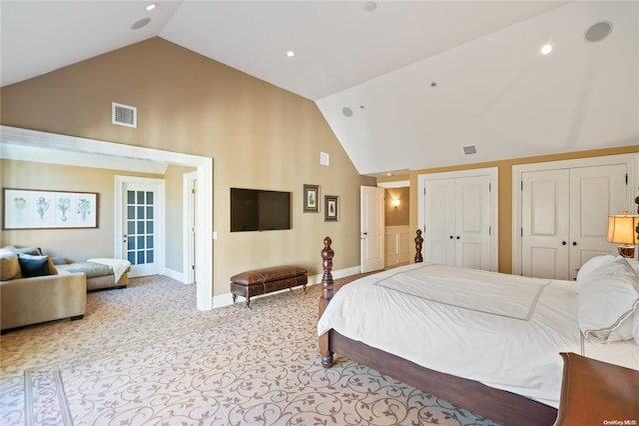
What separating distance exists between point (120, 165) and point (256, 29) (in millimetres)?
4545

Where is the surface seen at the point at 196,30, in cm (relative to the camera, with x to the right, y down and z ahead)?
(-150, -221, 346)

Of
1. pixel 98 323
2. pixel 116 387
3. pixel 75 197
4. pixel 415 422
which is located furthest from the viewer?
pixel 75 197

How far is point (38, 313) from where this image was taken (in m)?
3.42

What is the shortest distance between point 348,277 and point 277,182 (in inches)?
106

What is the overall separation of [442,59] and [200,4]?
2.96 meters

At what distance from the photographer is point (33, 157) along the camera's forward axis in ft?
16.9

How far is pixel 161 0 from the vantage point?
257 centimetres

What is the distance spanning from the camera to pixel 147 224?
650 centimetres

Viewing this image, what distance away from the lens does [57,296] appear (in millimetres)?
3547

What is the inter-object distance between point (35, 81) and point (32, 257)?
224cm

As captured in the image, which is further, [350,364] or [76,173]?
[76,173]

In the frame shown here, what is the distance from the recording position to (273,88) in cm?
494

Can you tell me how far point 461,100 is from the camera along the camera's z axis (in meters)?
4.21

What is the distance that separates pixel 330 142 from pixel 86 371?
16.6 feet

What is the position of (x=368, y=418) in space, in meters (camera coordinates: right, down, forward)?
(0.33, 1.39, 1.93)

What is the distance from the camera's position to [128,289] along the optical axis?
5.32m

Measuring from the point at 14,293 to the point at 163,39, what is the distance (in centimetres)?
351

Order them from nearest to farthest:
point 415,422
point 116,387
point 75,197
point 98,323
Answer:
1. point 415,422
2. point 116,387
3. point 98,323
4. point 75,197

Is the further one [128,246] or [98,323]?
[128,246]

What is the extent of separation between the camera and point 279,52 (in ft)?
12.7

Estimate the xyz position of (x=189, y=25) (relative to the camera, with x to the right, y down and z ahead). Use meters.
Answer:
(-1.54, -2.21, 3.38)

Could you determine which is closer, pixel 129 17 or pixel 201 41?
pixel 129 17
